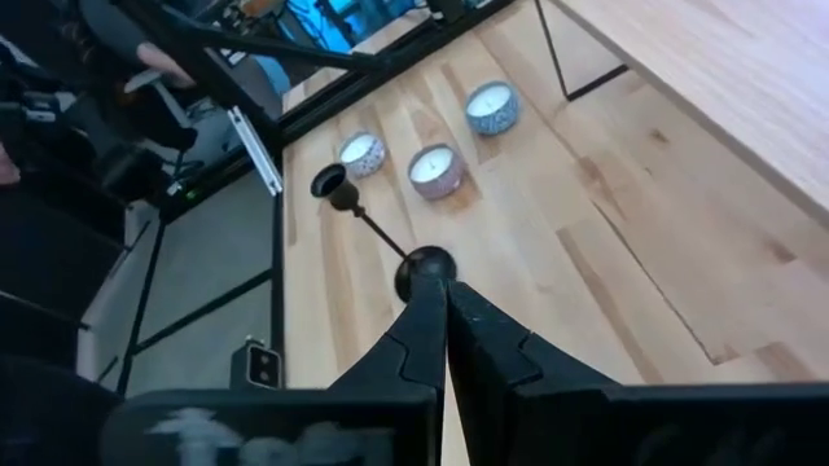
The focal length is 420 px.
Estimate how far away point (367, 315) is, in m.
0.451
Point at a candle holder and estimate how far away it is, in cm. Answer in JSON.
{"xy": [430, 260], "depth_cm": 42.8}
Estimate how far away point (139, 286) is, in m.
2.503
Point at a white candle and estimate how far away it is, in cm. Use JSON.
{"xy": [494, 97], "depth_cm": 48.9}
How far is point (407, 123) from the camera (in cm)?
60.3
